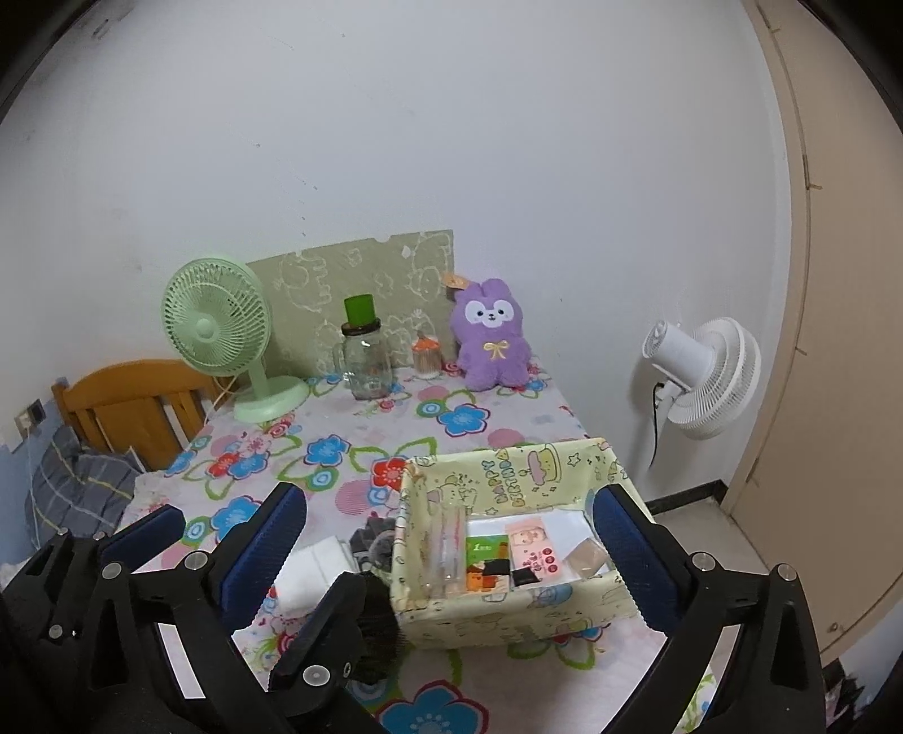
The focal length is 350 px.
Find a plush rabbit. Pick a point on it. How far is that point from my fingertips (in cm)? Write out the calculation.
Where the fingertips would meet: pixel (451, 482), depth ~ 12.9 cm
Plush rabbit: pixel (487, 319), depth ~ 62.3 cm
Forward = object depth - fingertip depth = 62.3 - 12.9 = 49.4 cm
Right of the fingertips ~ 6.9 cm
Down from the fingertips ~ -15.8 cm
Distance = sqrt(forward**2 + right**2 + down**2) = sqrt(49.4**2 + 6.9**2 + (-15.8)**2) = 52.3 cm
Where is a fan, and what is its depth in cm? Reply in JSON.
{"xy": [218, 319], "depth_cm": 45.8}
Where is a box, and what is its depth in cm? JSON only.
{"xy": [518, 480], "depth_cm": 32.6}
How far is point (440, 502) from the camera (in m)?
0.331
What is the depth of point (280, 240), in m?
0.621
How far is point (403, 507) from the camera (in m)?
0.262
